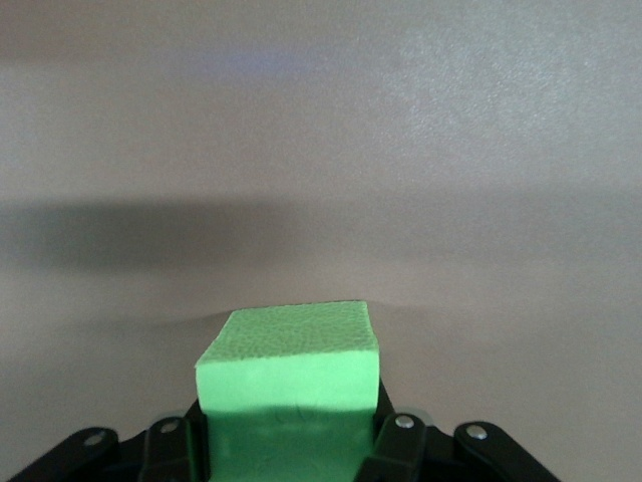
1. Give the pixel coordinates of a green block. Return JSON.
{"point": [289, 387]}
